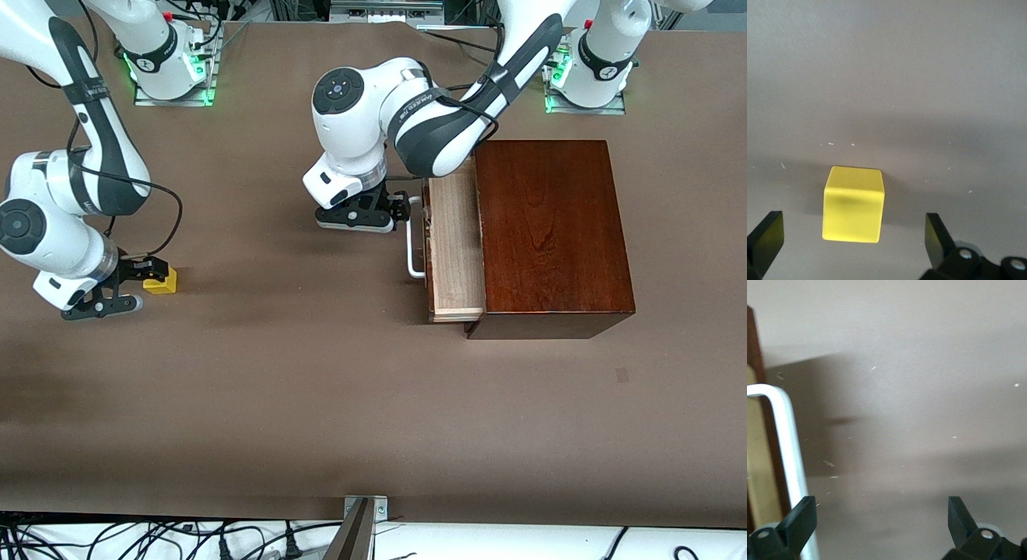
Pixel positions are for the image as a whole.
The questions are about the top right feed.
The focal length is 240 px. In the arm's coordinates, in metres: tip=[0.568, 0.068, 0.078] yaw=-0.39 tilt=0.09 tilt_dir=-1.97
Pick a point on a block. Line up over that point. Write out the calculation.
Block: pixel (853, 205)
Where the gripper would land: (859, 193)
Gap right in the picture ≈ -0.005 m
Gap up in the picture ≈ -0.011 m
Picture right, in the arm's axes = (cos(yaw), sin(yaw)) = (cos(-0.39), sin(-0.39)) = (0.925, -0.380)
Picture up, in the arm's axes = (-sin(yaw), cos(yaw)) = (0.380, 0.925)
Move = gap right × picture right + gap up × picture up = -0.005 × (0.925, -0.380) + (-0.011) × (0.380, 0.925) = (-0.009, -0.008) m
Target = tip + move = (0.568, 0.068) + (-0.009, -0.008) = (0.559, 0.060) m
Length of the move = √((-0.009)² + (-0.008)²) = 0.012 m
Already lined up (within 0.02 m)? 0.012 < 0.02, so yes
